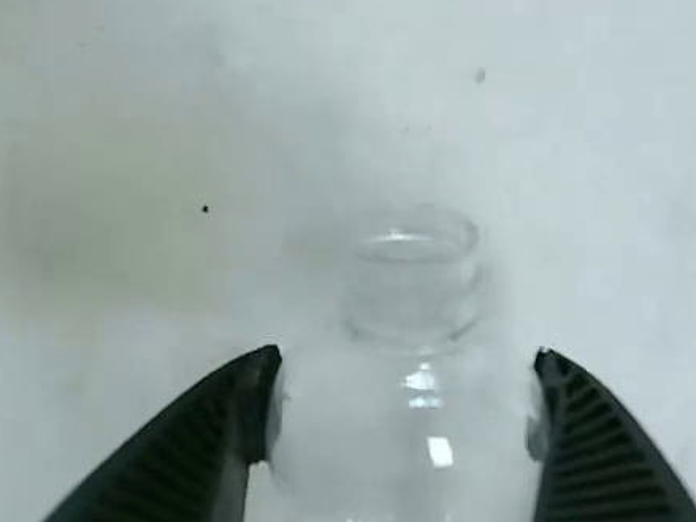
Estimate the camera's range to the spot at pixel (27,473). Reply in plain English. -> About 6.2 inches from the camera.
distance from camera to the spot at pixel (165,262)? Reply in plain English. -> 5.3 inches, roughly.
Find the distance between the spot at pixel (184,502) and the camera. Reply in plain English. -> Looks like 3.7 inches.
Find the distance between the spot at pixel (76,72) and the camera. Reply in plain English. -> Its depth is about 4.7 inches.
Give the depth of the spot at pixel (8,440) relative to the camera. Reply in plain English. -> Depth: 6.0 inches.
